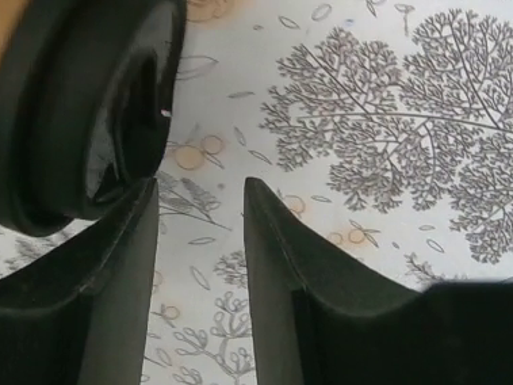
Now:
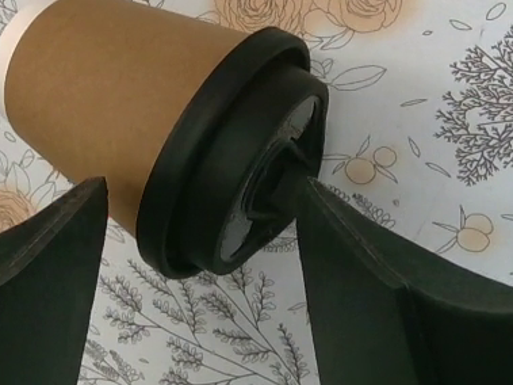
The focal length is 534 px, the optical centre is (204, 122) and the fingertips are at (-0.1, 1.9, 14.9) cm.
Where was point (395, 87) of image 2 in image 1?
[225, 78]
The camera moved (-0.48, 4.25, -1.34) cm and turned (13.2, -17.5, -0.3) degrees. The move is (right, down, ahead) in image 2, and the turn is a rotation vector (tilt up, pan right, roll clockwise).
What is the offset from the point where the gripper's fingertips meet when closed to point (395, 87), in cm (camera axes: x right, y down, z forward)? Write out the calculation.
Match in image 1: (225, 78)
Lens distortion: small
With the camera's turn undone = (225, 78) rotated by (-13.2, 17.5, 0.3) degrees = (397, 204)
Parallax in y = 204 − 87 = 117 px
Pixels from centre = 204 − 122 = 82 px
Depth = (focal length × move down − pixels from centre × move ahead) / parallax = (534 × 4.25 − 82 × (-1.34)) / 117 = (2269.5 − (-109.88)) / 117 = 2379.38 / 117 = 20.3 cm
Right of the camera = (x − centre x) × depth / focal length = (395 − 204) × 20.3 / 534 = 7.3 cm
Down from the camera = (y − centre y) × depth / focal length = (87 − 122) × 20.3 / 534 = -1.3 cm
Offset = (right, down, depth) − fingertips = (7.3, -1.3, 20.3) − (-0.1, 1.9, 14.9) = (7.4, -3.2, 5.4) cm
Between the fingers? no
